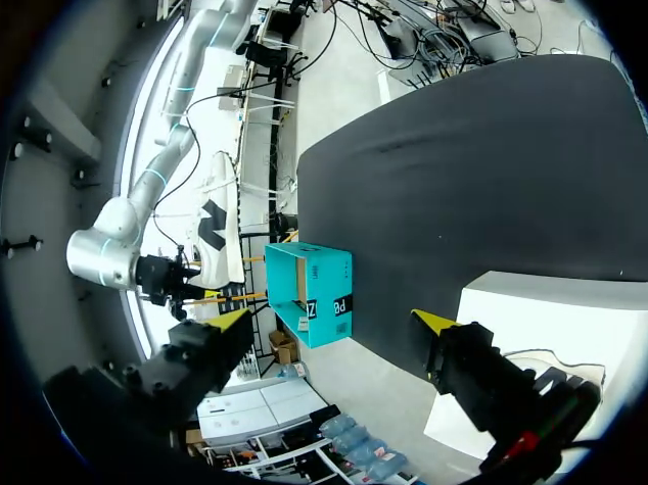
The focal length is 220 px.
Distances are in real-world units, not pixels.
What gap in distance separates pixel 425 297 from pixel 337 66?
2530 millimetres

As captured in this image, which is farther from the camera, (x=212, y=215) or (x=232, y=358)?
(x=212, y=215)

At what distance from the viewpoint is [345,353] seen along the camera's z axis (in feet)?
6.777

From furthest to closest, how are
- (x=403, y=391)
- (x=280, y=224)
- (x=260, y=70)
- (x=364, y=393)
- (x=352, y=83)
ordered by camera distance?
1. (x=260, y=70)
2. (x=280, y=224)
3. (x=364, y=393)
4. (x=352, y=83)
5. (x=403, y=391)

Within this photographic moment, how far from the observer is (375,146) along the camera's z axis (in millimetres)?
522

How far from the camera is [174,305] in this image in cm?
202.8

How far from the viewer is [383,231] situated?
1.729ft

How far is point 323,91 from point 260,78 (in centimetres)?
189.4

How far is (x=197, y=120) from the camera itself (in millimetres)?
2602

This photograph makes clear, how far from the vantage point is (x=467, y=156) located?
0.314 metres

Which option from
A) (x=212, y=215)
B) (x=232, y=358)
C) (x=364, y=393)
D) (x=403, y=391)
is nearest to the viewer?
(x=232, y=358)

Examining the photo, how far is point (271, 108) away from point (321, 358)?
413.3 centimetres

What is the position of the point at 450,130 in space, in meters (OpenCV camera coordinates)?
(0.252, -0.224, 0.333)

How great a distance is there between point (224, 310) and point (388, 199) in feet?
9.469

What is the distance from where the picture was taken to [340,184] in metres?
0.668

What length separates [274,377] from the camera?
9.807 feet

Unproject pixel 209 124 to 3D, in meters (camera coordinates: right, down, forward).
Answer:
(-1.876, -1.888, 2.721)

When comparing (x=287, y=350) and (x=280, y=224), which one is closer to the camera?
(x=280, y=224)

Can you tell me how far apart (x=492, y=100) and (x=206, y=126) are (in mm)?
3672

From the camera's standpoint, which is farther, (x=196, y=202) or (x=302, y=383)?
(x=302, y=383)

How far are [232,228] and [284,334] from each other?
11.615 feet

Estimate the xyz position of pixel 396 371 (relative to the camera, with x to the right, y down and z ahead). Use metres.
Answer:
(0.579, 1.063, 1.464)

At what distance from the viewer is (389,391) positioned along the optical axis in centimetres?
151.3
